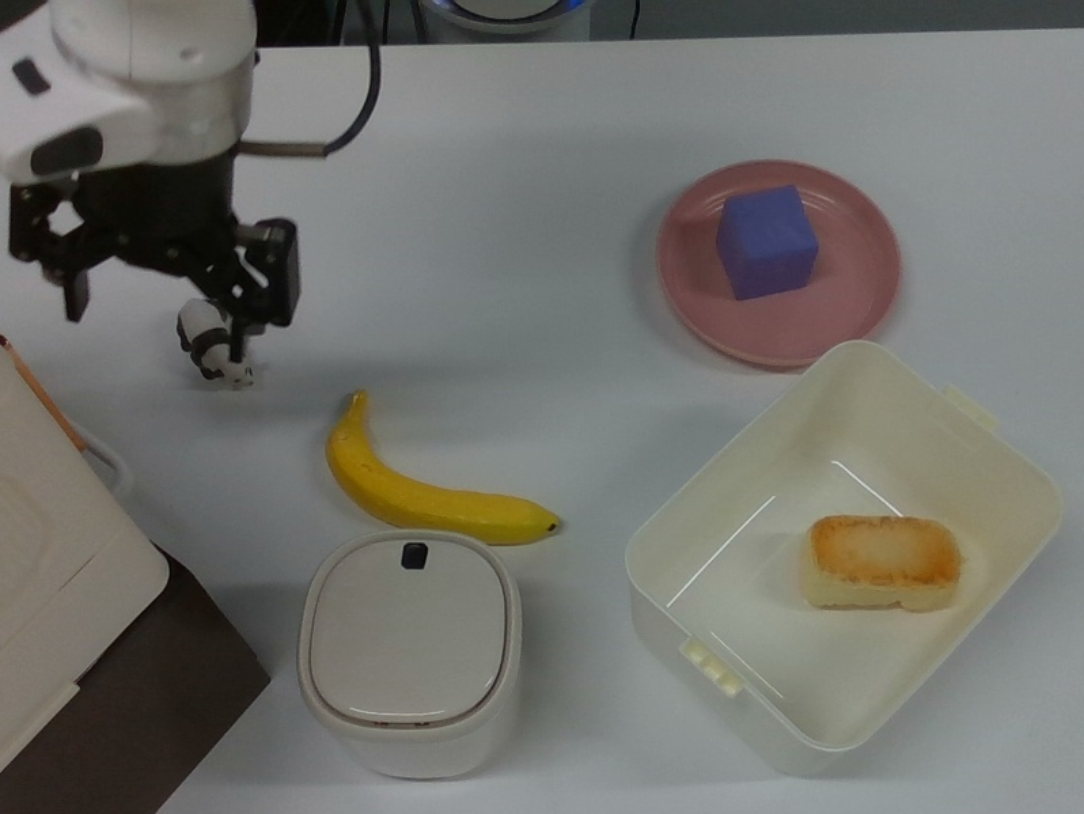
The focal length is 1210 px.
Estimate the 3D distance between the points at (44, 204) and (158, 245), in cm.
5.9
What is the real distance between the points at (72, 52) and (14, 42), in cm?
3.5
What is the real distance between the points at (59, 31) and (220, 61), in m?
0.066
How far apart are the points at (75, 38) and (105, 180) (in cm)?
8.0
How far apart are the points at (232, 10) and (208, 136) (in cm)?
6.3
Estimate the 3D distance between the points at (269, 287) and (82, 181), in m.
0.107
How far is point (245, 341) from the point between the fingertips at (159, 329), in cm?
5.4
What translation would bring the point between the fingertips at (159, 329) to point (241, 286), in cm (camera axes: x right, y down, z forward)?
5.6, -2.1, -2.5
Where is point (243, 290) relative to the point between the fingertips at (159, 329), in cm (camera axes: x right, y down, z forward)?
5.7, -1.9, -2.5
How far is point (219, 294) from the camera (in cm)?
66.2
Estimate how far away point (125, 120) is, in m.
0.528
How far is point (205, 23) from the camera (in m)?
0.511
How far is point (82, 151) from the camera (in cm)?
53.2
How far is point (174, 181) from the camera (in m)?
0.578
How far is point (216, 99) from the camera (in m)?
0.544
